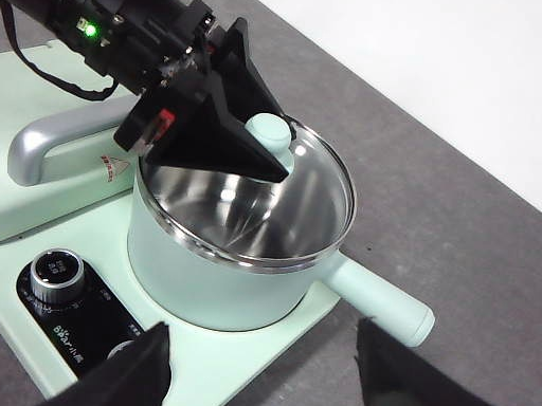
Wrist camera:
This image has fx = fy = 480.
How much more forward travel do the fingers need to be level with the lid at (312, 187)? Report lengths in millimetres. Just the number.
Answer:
251
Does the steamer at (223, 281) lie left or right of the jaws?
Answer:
left
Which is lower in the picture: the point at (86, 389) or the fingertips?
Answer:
the point at (86, 389)
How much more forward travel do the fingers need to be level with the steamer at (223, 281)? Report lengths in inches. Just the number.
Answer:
6.4
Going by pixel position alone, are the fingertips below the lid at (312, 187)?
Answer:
yes
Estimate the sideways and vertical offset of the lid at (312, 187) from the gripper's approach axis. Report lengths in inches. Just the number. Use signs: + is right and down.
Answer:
[1.5, 1.4]
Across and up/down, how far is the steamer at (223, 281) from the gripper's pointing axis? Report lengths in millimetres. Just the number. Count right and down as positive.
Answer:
[-25, 72]
